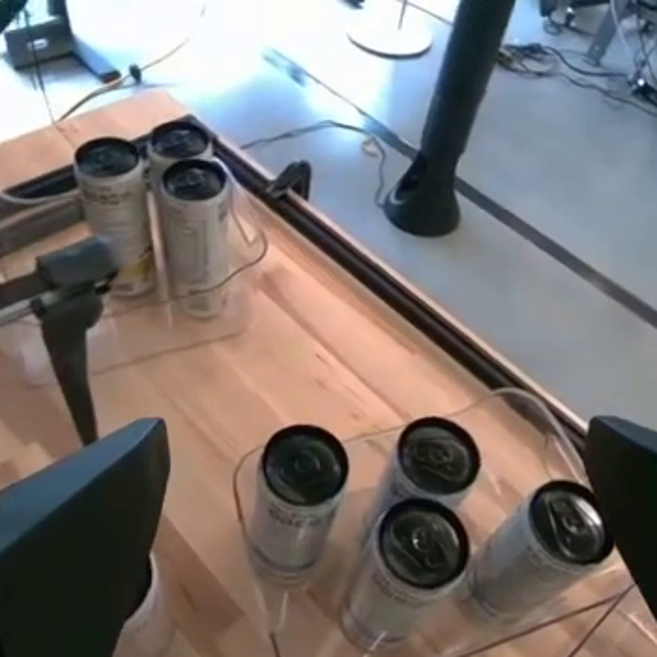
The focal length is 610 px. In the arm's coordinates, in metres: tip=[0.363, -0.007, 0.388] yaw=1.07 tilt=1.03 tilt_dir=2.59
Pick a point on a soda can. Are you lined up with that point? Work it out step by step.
Soda can: at (306, 461)
Where the gripper would land if it went straight down: below the image
Offset right in the image ≈ -0.003 m
Offset up in the image ≈ 0.118 m
Image right, in the arm's axes = (cos(yaw), sin(yaw)) = (cos(1.07), sin(1.07)) = (0.480, 0.877)
Image up, in the arm's axes = (-sin(yaw), cos(yaw)) = (-0.877, 0.480)
Move = offset right × image right + offset up × image up = -0.003 × (0.480, 0.877) + 0.118 × (-0.877, 0.480) = (-0.105, 0.054) m
Target = tip + move = (0.363, -0.007) + (-0.105, 0.054) = (0.258, 0.047) m
Distance to move = √((-0.105)² + 0.054²) = 0.118 m
Lined up (within 0.02 m)? 0.118 ≥ 0.02, so no
